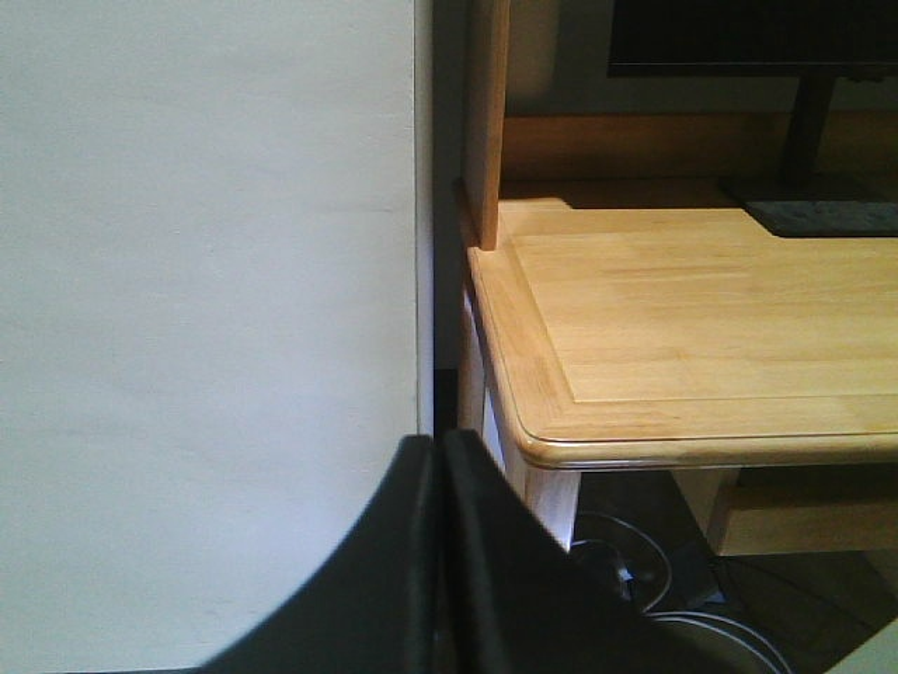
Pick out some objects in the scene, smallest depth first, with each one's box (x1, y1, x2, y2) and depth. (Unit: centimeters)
- white panel: [0, 0, 417, 673]; 68.0 cm
- black computer monitor: [608, 0, 898, 236]; 68.2 cm

